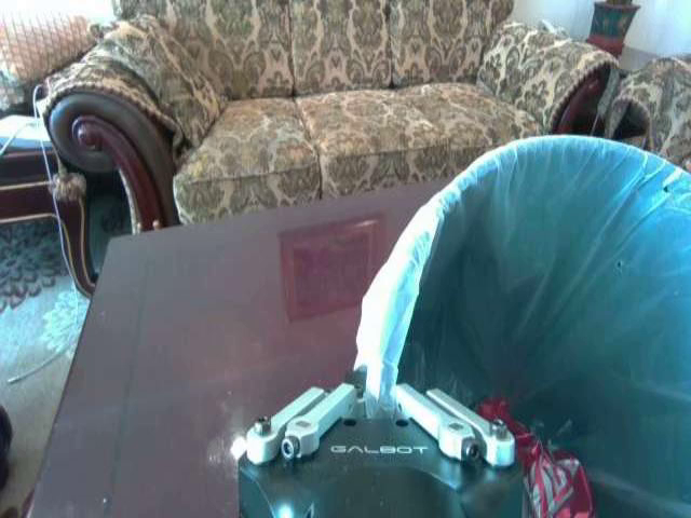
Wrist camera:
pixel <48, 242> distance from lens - 1.64 meters.
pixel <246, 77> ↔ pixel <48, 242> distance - 1.11 meters.
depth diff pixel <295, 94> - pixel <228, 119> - 0.26 meters.
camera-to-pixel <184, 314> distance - 0.69 meters.
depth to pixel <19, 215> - 1.21 meters.
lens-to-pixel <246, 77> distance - 1.63 meters.
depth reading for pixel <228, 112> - 1.52 meters.
